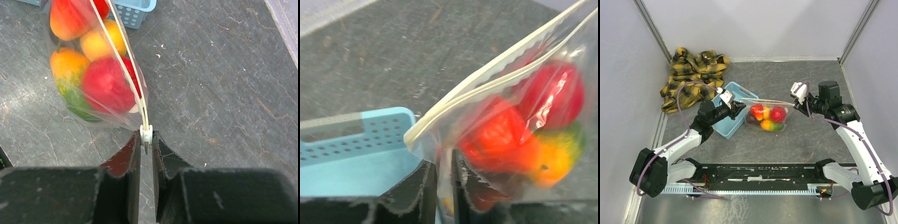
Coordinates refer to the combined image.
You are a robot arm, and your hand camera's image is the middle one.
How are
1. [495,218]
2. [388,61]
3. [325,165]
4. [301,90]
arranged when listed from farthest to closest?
[388,61], [301,90], [325,165], [495,218]

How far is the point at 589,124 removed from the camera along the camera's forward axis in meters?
0.416

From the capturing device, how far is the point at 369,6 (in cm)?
59.9

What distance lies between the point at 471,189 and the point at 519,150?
0.120 metres

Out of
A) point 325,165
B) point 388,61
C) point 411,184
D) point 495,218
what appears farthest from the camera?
point 388,61

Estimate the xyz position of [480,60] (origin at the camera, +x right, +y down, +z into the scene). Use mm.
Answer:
(67, -109, 501)

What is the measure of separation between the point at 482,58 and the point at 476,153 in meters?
0.355

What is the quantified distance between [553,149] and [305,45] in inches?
20.14

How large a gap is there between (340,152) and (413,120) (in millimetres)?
123

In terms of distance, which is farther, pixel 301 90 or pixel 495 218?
pixel 301 90

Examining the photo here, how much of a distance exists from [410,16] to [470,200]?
1.907 feet

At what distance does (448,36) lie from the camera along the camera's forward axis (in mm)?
544

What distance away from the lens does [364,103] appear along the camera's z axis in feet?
1.340

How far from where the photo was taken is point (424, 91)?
0.435 metres

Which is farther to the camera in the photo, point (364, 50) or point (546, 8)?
point (546, 8)

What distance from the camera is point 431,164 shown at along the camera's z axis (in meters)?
0.114

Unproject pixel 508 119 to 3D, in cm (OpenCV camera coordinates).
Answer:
(4.8, 0.6, 19.1)

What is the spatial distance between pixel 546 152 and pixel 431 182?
16.2 centimetres

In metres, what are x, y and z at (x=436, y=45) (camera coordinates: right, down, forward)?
(-0.027, -0.146, 0.522)

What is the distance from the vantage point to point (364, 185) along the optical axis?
31.8cm

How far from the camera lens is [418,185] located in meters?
0.088

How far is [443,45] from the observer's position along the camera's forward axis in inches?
20.55
